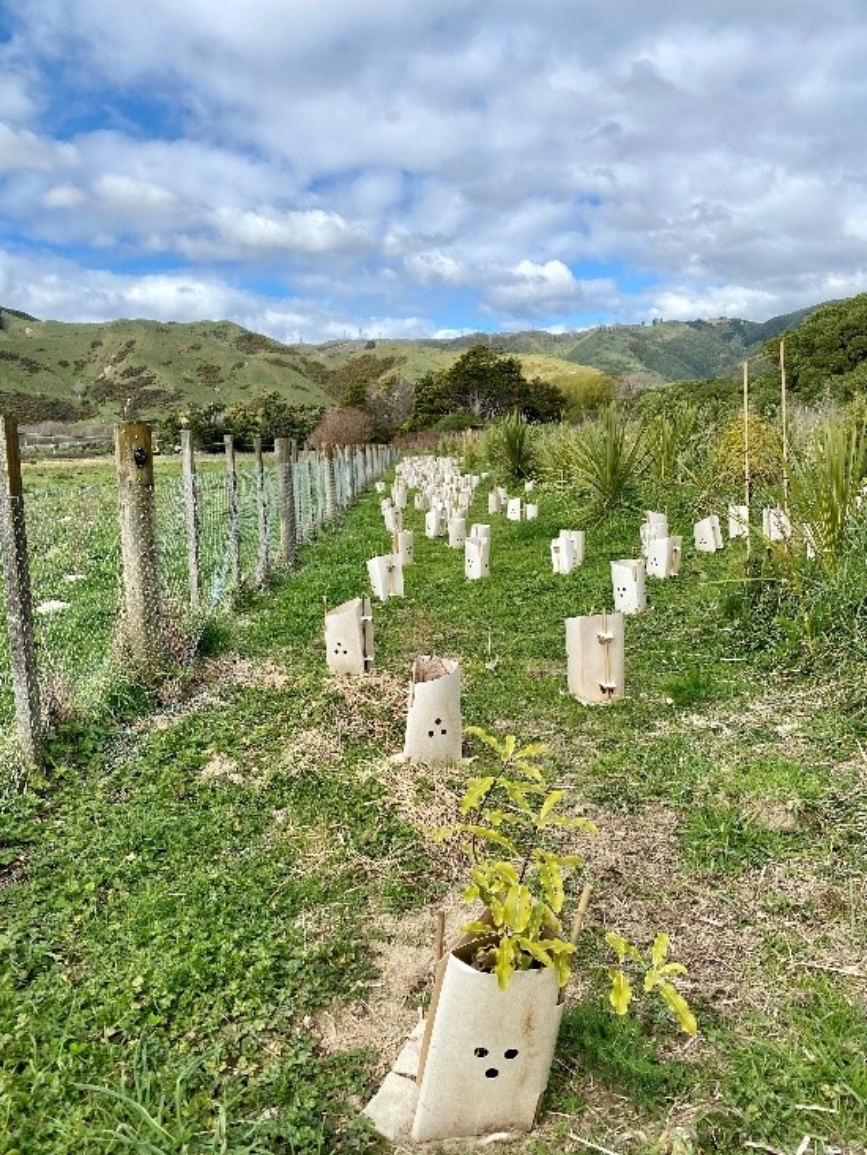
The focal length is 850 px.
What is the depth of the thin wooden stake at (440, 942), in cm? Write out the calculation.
Edge pixels: (440, 910), (438, 966)
Real size: about 13.4 cm
Size in pixels = sqrt((440 - 438)^2 + (966 - 910)^2) = 56 px
Depth = focal length * real size / size in pixels = 850 * 13.4 / 56 = 203.4 cm
